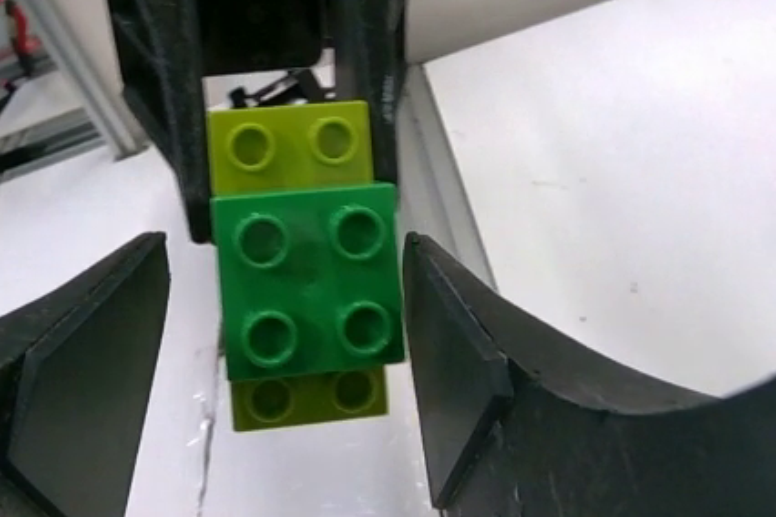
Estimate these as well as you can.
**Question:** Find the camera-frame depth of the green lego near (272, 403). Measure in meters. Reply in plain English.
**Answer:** From the lens, the green lego near (272, 403) is about 0.138 m away.

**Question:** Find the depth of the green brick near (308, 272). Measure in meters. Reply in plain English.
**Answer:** From the lens, the green brick near (308, 272) is about 0.127 m away.

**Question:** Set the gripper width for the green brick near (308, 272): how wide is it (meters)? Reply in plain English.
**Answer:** For the green brick near (308, 272), the width is 0.031 m.

